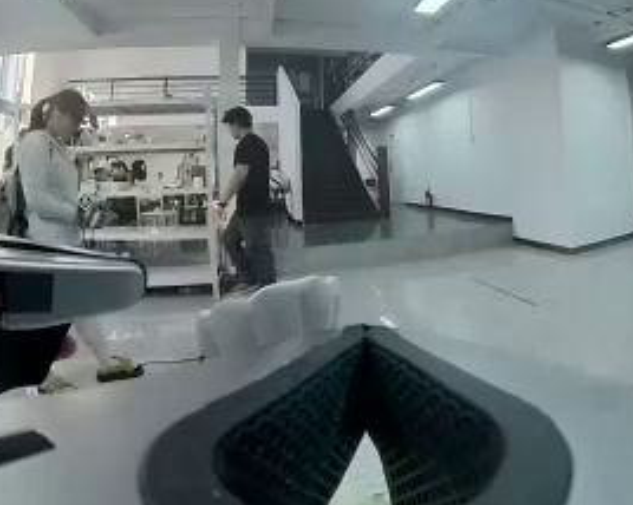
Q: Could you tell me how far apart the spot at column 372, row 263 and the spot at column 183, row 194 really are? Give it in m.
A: 2.25
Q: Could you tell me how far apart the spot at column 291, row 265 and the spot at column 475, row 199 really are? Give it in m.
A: 2.91
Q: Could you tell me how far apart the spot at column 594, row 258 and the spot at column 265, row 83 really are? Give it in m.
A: 4.70
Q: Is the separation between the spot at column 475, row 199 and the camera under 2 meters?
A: nope
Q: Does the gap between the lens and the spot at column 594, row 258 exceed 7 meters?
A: nope
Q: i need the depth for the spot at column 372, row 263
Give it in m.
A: 4.29
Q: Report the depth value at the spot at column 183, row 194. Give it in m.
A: 3.49
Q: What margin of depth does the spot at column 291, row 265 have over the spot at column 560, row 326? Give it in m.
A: 2.05
